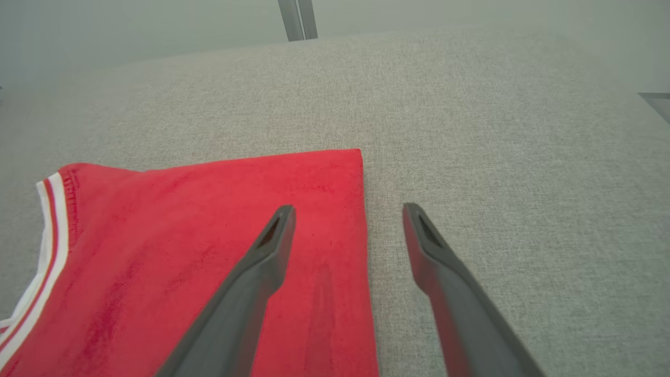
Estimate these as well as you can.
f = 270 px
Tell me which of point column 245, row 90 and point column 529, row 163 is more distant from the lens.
point column 245, row 90
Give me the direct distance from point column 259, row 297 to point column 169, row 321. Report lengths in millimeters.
105 millimeters
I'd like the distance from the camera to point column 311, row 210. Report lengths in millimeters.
167 millimeters
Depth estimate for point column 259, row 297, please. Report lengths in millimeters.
73 millimeters
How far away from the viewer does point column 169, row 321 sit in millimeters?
142 millimeters
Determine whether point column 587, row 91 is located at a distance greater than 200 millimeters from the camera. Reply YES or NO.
YES
